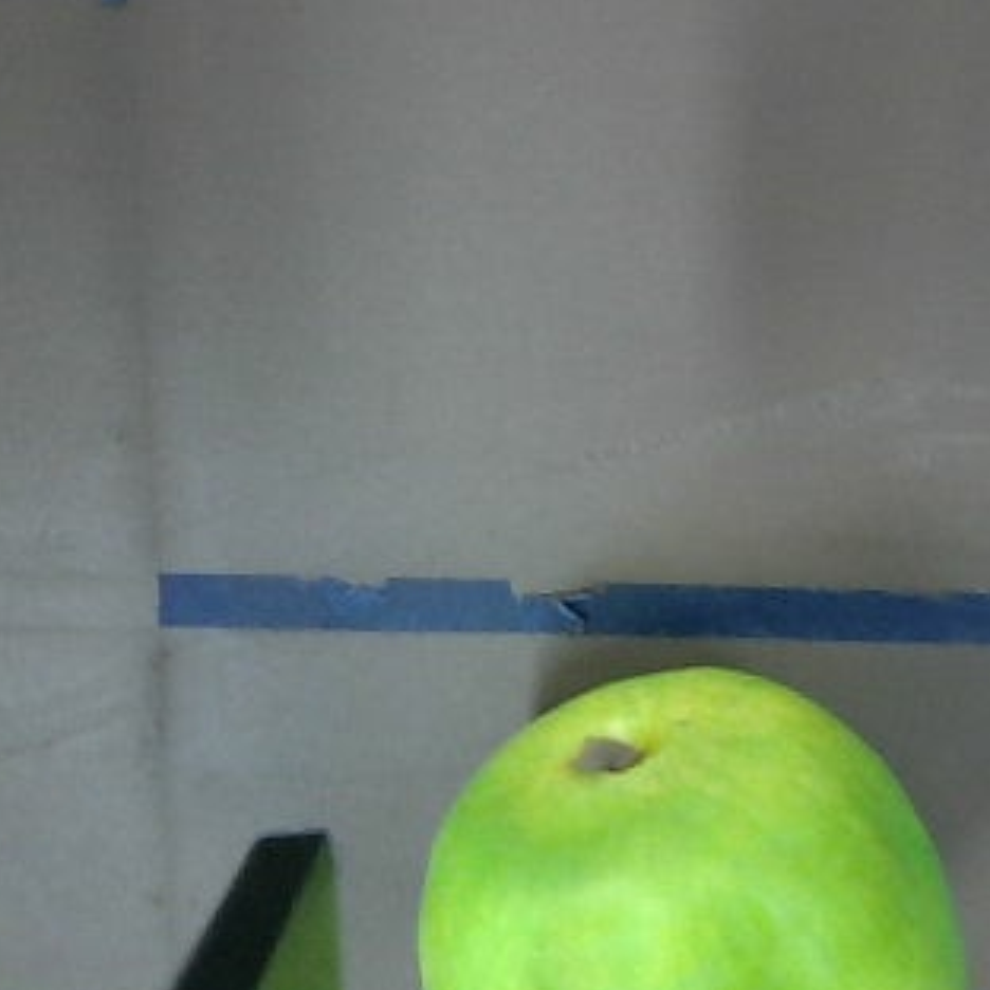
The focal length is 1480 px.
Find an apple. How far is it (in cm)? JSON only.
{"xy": [683, 890], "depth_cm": 19.8}
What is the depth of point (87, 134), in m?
0.230
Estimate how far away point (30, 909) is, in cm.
26.6
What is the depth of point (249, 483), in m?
0.245
